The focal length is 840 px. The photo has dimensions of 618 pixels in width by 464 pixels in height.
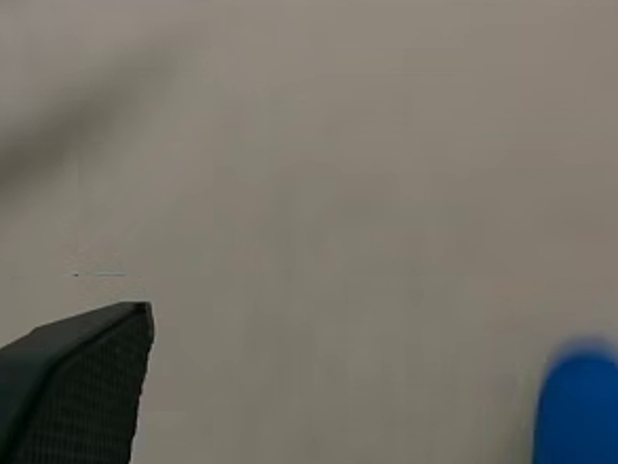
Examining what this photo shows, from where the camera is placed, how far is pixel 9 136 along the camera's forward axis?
24.3cm

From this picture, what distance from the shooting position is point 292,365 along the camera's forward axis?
179 mm

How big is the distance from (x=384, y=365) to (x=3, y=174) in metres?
0.12

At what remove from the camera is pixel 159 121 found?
236mm

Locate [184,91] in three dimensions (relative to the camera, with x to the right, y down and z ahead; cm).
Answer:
(-3.6, -4.0, 24.1)

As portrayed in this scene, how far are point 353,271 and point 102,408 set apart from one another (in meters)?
0.11

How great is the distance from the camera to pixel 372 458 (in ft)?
0.53

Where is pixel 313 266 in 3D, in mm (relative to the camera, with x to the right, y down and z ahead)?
(1, 8, 196)

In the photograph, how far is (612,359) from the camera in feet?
0.54

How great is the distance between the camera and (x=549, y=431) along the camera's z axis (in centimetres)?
16.0

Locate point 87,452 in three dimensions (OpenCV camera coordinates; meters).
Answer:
(-0.021, 0.021, 0.081)

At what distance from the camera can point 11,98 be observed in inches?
9.93

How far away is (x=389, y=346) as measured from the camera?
0.584ft

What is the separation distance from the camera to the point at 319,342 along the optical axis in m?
0.18

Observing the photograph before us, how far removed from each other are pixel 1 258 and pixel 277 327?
7.9cm
